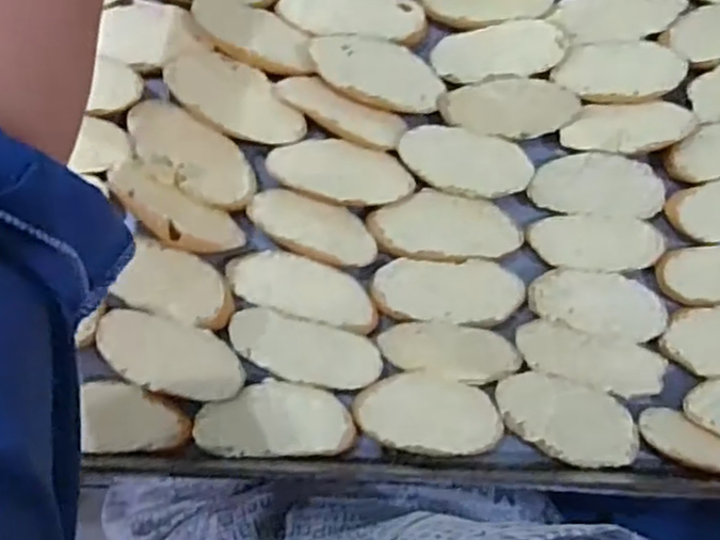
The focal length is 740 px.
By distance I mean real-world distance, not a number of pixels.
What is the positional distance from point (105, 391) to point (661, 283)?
344 millimetres

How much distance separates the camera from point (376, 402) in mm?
436

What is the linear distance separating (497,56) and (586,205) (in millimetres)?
111

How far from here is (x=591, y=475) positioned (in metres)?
0.418

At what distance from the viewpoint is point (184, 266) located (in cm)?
44.9

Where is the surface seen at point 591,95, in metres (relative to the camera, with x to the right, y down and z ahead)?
(0.149, -0.112, 0.467)

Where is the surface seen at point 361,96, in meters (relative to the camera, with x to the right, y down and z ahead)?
(0.002, -0.108, 0.460)

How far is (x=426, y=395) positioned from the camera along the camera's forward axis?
44.1cm

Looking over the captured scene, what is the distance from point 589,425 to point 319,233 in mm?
196

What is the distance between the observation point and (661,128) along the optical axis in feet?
1.512

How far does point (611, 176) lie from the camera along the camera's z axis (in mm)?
461

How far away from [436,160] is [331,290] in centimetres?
10.3

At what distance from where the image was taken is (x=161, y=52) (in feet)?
1.520

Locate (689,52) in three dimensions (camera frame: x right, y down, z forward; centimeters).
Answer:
(21.5, -14.1, 47.0)

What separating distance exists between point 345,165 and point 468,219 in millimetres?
83

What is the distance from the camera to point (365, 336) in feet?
1.472

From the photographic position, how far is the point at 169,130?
460 millimetres

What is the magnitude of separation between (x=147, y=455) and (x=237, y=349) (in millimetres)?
76
